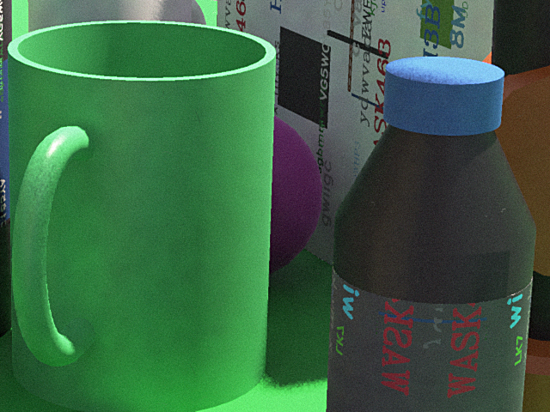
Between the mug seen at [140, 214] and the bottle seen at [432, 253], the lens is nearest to the bottle.
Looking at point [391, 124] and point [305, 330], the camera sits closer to point [391, 124].
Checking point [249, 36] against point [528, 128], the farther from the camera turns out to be point [249, 36].
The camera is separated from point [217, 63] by 59.2 centimeters.
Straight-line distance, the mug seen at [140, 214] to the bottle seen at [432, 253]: 12.8 centimeters.
